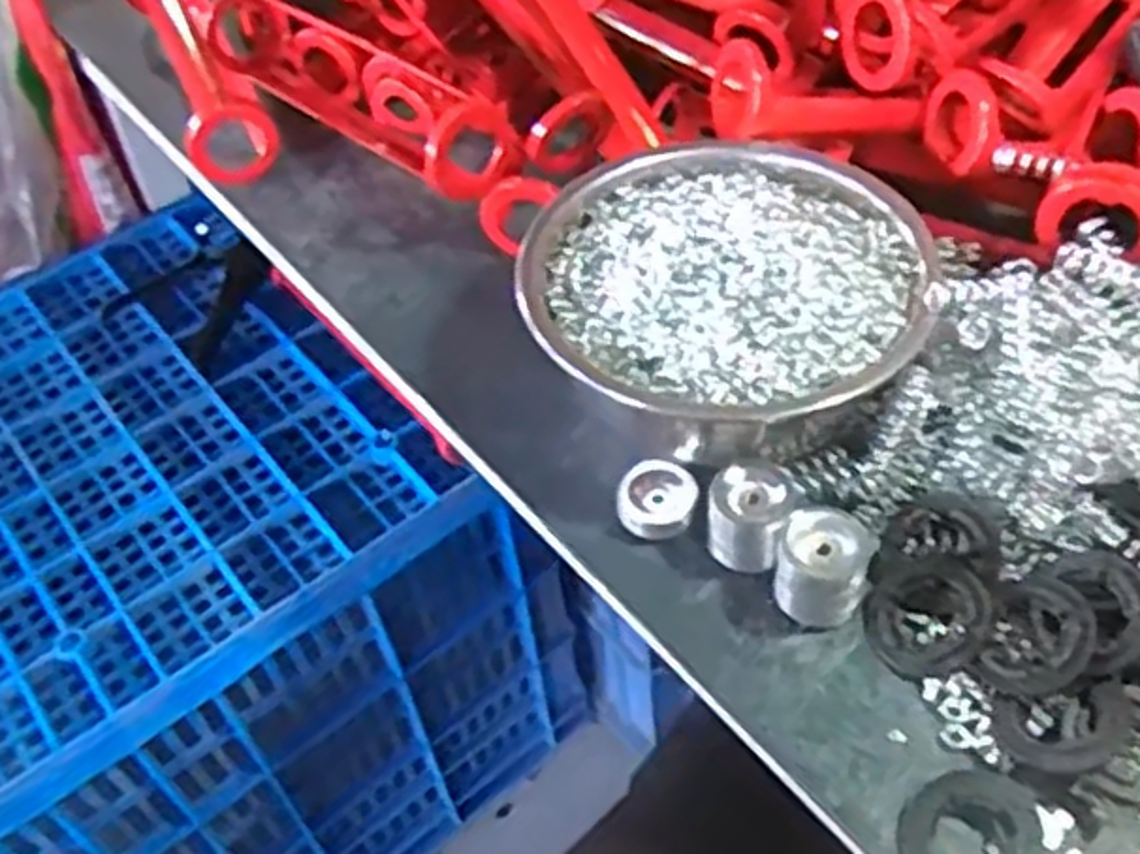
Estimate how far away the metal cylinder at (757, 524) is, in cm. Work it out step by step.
Opposite edges: (753, 461), (753, 574)
Actual span ≈ 4.8 cm
Span in pixels = 574 - 461 = 113 px
Focal length ≈ 1140 px
Distance from the camera = focal length × actual span / span in pixels = 1140 × 4.8 / 113 = 48.4 cm
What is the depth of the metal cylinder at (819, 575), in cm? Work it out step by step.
Opposite edges: (825, 506), (825, 629)
Actual span ≈ 5.0 cm
Span in pixels = 629 - 506 = 123 px
Distance from the camera = focal length × actual span / span in pixels = 1140 × 5.0 / 123 = 46.3 cm
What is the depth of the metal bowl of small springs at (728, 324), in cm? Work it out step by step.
Opposite edges: (513, 286), (943, 289)
Actual span ≈ 20.5 cm
Span in pixels = √((943 - 513)² + (289 - 286)²) = 430 px
Distance from the camera = focal length × actual span / span in pixels = 1140 × 20.5 / 430 = 54.3 cm
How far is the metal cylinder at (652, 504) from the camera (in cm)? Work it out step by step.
Opposite edges: (616, 499), (698, 499)
Actual span ≈ 3.7 cm
Span in pixels = 698 - 616 = 82 px
Distance from the camera = focal length × actual span / span in pixels = 1140 × 3.7 / 82 = 51.4 cm
